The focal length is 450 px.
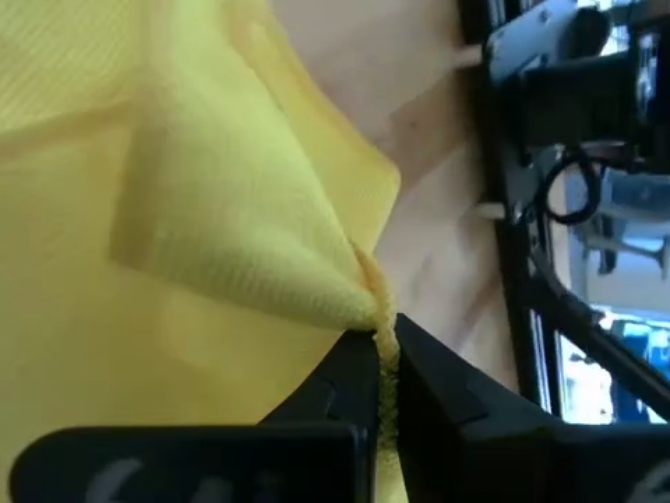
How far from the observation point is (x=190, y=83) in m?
0.141

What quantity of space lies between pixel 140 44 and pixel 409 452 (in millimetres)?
136

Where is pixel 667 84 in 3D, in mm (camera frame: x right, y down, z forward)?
(180, -90, 242)

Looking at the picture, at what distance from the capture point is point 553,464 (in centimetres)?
3.6

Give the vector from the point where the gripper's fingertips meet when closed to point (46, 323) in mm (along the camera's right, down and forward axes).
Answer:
(-88, -1, 12)

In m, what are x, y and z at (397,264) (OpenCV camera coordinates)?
(0.035, 0.008, 0.256)

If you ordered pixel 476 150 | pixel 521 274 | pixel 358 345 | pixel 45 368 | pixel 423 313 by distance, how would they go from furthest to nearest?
pixel 521 274, pixel 476 150, pixel 423 313, pixel 45 368, pixel 358 345

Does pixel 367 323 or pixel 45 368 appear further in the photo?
pixel 45 368

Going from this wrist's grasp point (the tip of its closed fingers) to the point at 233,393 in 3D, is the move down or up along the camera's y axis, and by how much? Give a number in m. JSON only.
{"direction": "down", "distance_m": 0.030}

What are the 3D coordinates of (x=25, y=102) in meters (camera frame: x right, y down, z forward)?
(-0.080, -0.039, 0.117)

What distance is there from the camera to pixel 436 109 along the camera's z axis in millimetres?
284

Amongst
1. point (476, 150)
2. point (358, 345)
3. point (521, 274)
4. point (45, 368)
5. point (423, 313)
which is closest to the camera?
point (358, 345)

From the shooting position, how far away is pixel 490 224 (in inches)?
14.03

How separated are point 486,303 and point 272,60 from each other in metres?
0.256

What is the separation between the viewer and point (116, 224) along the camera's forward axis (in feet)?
0.437

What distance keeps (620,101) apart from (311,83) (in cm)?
19.3

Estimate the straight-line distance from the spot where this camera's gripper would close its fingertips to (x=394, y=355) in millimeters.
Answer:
23

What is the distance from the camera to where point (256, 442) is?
0.034m

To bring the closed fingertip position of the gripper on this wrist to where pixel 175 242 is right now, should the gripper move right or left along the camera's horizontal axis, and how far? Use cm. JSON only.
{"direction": "left", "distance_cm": 5.7}

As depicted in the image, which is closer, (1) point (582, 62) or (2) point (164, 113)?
(2) point (164, 113)

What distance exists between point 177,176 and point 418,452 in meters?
0.098

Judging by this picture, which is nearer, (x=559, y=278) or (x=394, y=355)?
(x=394, y=355)

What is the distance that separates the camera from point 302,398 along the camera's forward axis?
6.5cm

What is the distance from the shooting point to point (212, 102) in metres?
0.142

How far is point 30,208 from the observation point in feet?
0.385

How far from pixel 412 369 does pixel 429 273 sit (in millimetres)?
213

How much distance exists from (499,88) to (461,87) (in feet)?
0.083
